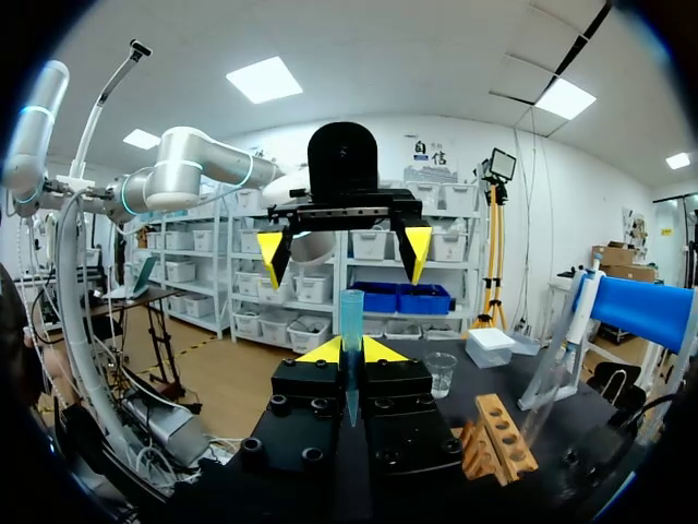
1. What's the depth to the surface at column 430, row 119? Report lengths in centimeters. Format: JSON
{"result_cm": 223}
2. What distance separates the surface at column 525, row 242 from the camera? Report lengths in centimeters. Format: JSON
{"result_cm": 205}
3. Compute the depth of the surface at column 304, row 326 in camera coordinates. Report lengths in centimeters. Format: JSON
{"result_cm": 202}
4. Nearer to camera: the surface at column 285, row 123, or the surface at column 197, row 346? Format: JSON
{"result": "surface at column 197, row 346"}
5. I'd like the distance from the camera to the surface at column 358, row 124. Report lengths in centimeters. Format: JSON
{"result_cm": 19}
